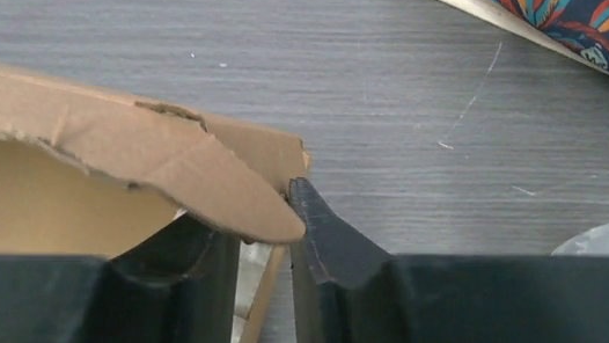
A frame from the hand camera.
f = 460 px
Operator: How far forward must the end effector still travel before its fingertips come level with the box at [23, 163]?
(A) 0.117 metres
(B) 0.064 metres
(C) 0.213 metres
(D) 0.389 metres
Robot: B
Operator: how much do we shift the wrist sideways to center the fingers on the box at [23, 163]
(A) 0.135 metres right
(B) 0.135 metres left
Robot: B
